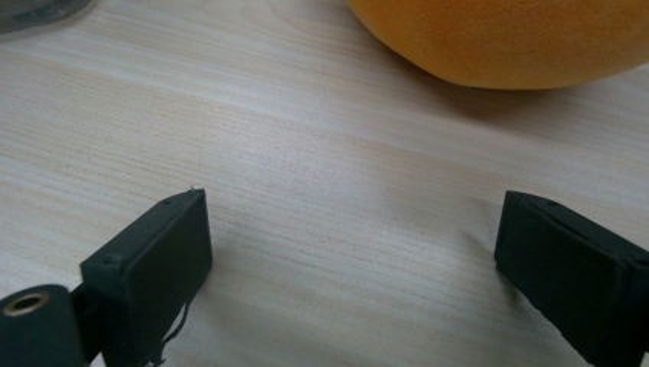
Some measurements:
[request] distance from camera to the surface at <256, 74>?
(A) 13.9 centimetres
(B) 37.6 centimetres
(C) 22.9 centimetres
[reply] A
